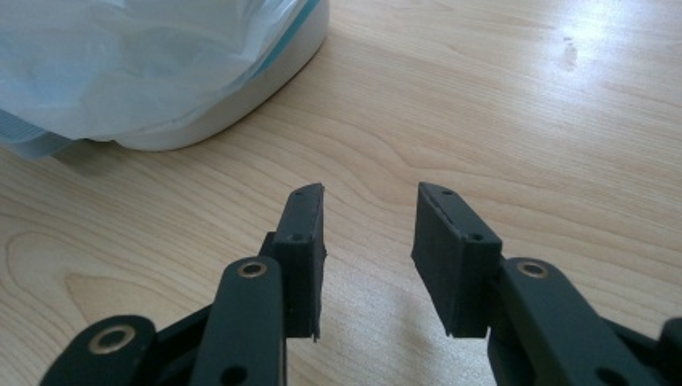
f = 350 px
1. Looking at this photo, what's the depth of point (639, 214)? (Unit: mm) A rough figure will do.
The distance between the camera and point (639, 214) comes out to 147mm.
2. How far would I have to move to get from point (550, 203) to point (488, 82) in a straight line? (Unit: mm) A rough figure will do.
Between point (550, 203) and point (488, 82), the distance is 88mm.
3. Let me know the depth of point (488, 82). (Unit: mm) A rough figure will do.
From the viewpoint of this photo, point (488, 82) is 207mm away.
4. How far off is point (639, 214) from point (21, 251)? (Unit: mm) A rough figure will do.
The straight-line distance between point (21, 251) and point (639, 214) is 271mm.
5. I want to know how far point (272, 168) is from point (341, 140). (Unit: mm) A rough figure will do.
Straight-line distance, point (272, 168) to point (341, 140): 39mm.
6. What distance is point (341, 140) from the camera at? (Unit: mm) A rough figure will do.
As far as I can tell, point (341, 140) is 186mm from the camera.
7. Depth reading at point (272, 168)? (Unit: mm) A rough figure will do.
The distance between the camera and point (272, 168) comes out to 178mm.
